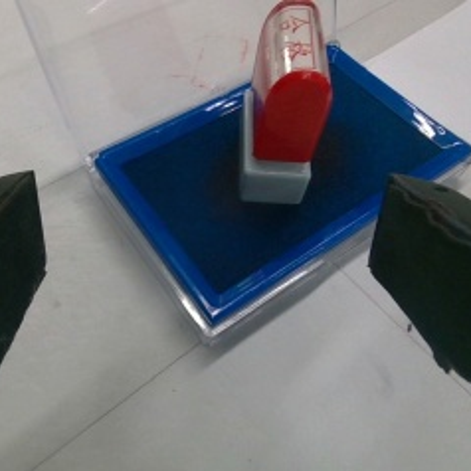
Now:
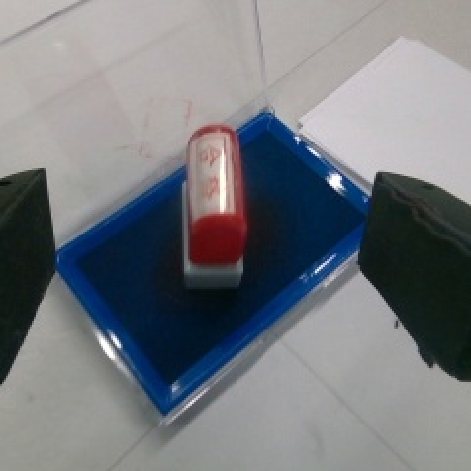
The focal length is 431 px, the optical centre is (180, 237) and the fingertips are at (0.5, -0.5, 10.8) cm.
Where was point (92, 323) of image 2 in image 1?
[134, 228]
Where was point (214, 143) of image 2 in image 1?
[297, 14]
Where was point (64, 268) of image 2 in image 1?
[108, 172]
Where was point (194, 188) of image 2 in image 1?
[273, 57]
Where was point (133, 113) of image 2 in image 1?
[188, 47]
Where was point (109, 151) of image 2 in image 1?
[161, 78]
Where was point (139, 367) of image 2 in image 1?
[186, 272]
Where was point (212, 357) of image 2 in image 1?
[268, 270]
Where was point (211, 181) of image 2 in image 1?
[295, 45]
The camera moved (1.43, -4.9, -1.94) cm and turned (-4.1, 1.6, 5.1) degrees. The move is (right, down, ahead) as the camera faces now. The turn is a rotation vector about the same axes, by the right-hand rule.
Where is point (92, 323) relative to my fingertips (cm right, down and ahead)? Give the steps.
In image 1: (134, 228)
Lens distortion: small
Corrected for the turn = (134, 228) rotated by (4.1, -1.6, -5.1) degrees = (120, 202)
Shift in y = 202 - 323 = -121 px
Pixels from centre = 202 - 237 = -35 px
Depth = (focal length * move down - pixels from centre * move ahead) / shift = (431 * (-4.9) - (-35) * (-1.94)) / (-121) = (-2111.9 - 67.9) / (-121) = -2179.8 / (-121) = 18.0 cm
Right of the camera = (x - centre x) * depth / focal length = (92 - 180) * 18.0 / 431 = -3.7 cm
Down from the camera = (y - centre y) * depth / focal length = (323 - 237) * 18.0 / 431 = 3.6 cm
From the fingertips = (right, down, depth) - fingertips = (-3.7, 3.6, 18.0) - (0.5, -0.5, 10.8) = (-4.2, 4.1, 7.2) cm
Between the fingers? no
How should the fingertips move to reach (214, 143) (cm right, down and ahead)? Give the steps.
In image 1: (297, 14)
Lens distortion: small
Corrected for the turn = (297, 14) rotated by (4.1, -1.6, -5.1) degrees = (266, -34)
Shift in y = -34 - 143 = -177 px
Pixels from centre = -34 - 237 = -271 px
Depth = (focal length * move down - pixels from centre * move ahead) / shift = (431 * (-4.9) - (-271) * (-1.94)) / (-177) = (-2111.9 - 525.74) / (-177) = -2637.64 / (-177) = 14.9 cm
Right of the camera = (x - centre x) * depth / focal length = (214 - 180) * 14.9 / 431 = 1.2 cm
Down from the camera = (y - centre y) * depth / focal length = (143 - 237) * 14.9 / 431 = -3.2 cm
From the fingertips = (right, down, depth) - fingertips = (1.2, -3.2, 14.9) - (0.5, -0.5, 10.8) = (0.7, -2.7, 4.1) cm
Between the fingers? no
